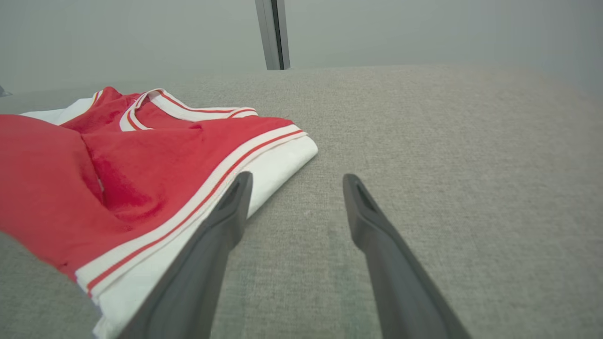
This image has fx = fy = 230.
lens-to-surface at 557,159 distance (cm) = 17
lens-to-surface at 390,307 distance (cm) = 6
the surface at 248,77 camera depth (cm) = 32
larger camera distance the surface at 392,124 or the surface at 266,278 = surface at 392,124
camera-to-surface at 354,153 distance (cm) = 18
the surface at 486,191 range from camera (cm) = 15
the surface at 248,77 → the surface at 486,191 length (cm) = 30
